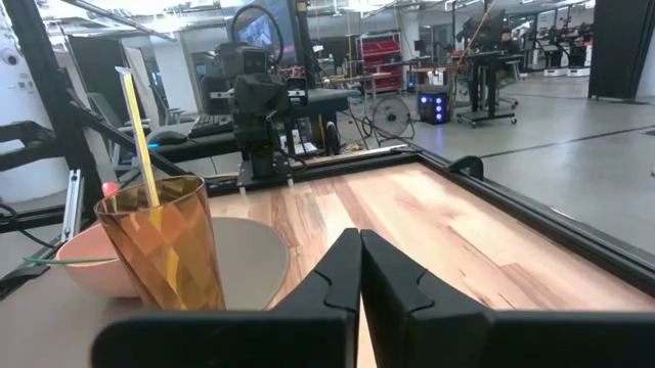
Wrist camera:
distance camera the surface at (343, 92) About 1235 mm.
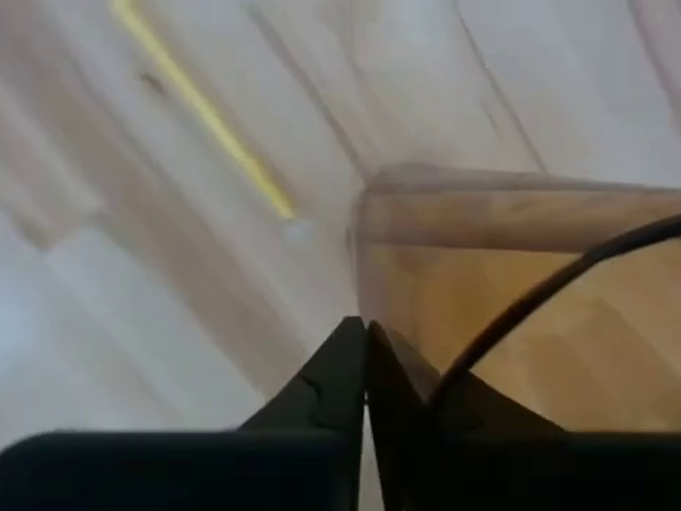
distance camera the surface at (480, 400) About 67 mm.
